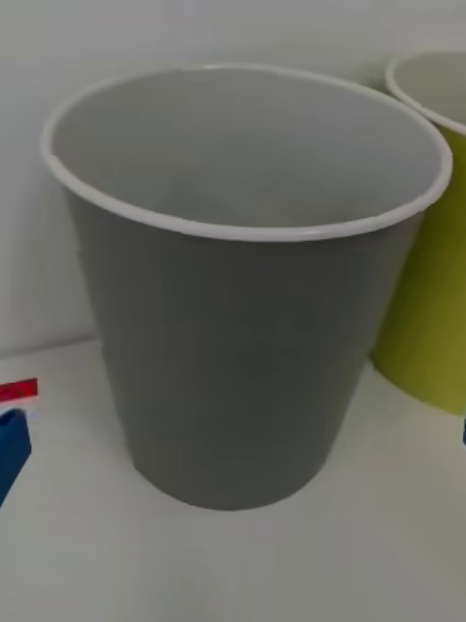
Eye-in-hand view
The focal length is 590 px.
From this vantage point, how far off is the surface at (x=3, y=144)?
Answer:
The surface at (x=3, y=144) sits about 38.6 centimetres away.
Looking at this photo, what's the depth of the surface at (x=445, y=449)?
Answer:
43.5 centimetres, roughly.
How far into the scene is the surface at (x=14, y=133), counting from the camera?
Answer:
Somewhere near 38.4 centimetres.
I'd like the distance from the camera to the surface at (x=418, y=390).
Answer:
It's 46.4 centimetres away.
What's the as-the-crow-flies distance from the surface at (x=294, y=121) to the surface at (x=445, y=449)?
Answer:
The distance is about 26.0 centimetres.
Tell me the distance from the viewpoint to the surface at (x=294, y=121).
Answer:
The depth is 39.0 centimetres.
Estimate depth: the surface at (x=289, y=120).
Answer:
It's roughly 39.1 centimetres from the lens.
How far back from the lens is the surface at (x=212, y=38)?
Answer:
Looks like 38.4 centimetres.
